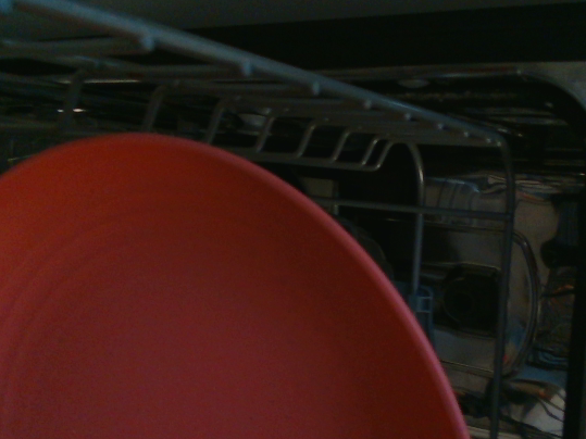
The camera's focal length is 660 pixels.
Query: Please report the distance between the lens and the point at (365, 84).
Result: The point at (365, 84) has a depth from the camera of 14.1in.
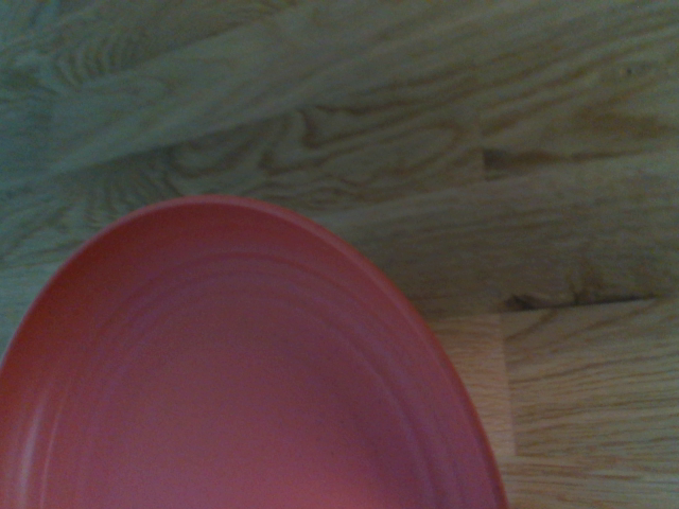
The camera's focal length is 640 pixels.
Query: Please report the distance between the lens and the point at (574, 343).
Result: The point at (574, 343) has a depth from the camera of 9.4in.
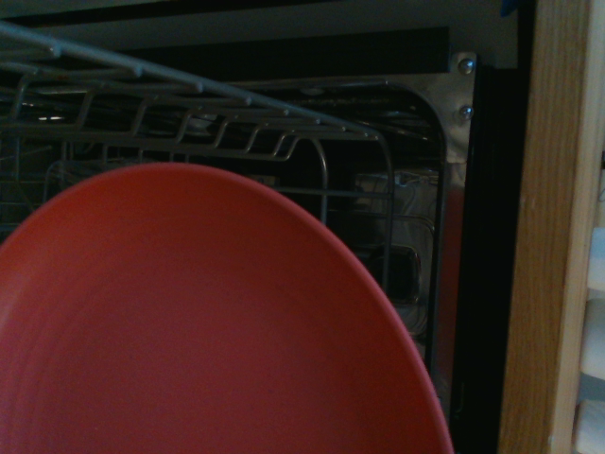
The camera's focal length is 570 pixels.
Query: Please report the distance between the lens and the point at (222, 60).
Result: The point at (222, 60) has a depth from the camera of 15.6in.
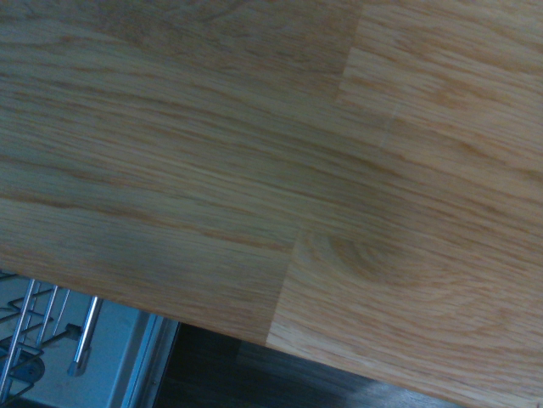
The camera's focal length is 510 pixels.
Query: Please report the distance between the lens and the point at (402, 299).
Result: The point at (402, 299) has a depth from the camera of 8.1in.
